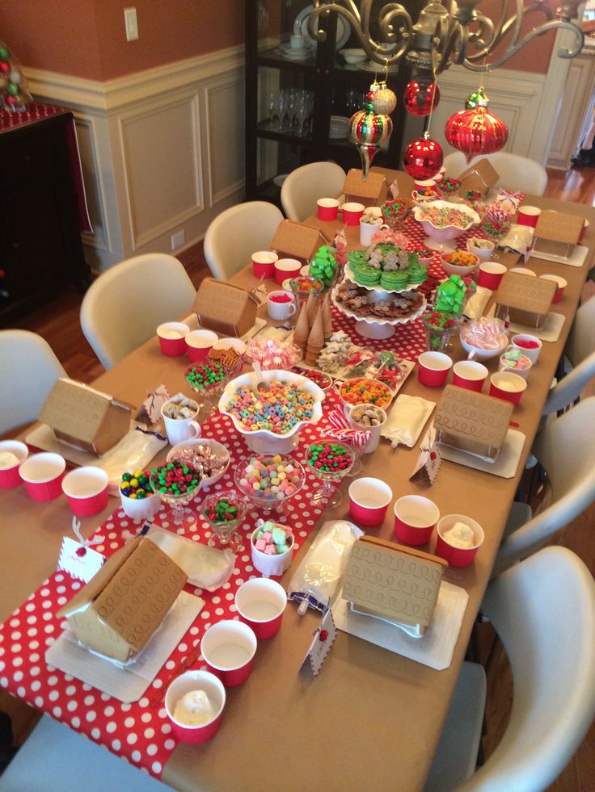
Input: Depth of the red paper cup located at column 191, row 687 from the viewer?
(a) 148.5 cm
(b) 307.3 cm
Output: (a)
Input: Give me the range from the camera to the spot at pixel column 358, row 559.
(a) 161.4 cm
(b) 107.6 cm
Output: (a)
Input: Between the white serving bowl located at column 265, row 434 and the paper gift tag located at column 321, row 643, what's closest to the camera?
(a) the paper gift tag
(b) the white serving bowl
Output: (a)
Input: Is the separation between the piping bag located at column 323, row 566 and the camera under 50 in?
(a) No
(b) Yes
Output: (a)
